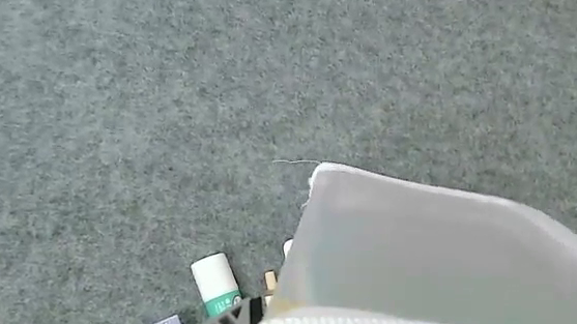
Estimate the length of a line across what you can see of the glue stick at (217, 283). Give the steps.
Real size ≈ 2.0 cm
Opposite edges: (198, 291), (234, 277)
Size in pixels = √((234 - 198)² + (291 - 277)²) = 39 px
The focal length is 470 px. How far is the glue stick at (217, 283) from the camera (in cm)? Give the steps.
Depth = focal length × real size / size in pixels = 470 × 2.0 / 39 = 24.1 cm
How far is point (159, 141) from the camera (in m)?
0.271
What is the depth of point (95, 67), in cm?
27.4
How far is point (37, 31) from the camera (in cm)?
27.2
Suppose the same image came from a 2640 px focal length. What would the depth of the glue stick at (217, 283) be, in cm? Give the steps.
Depth = focal length × real size / size in pixels = 2640 × 2.0 / 39 = 135.4 cm
